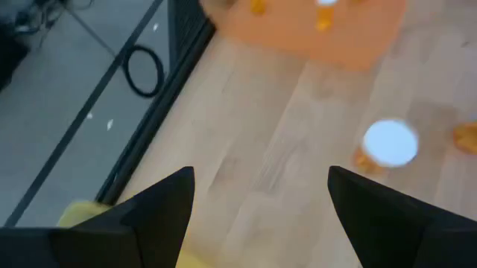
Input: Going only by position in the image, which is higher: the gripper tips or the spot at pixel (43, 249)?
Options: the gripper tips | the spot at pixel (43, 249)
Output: the gripper tips
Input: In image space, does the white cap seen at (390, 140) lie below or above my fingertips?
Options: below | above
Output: above
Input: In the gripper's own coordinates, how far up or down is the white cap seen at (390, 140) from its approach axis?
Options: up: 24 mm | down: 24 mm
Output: down: 24 mm
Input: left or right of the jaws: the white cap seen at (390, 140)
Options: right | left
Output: right
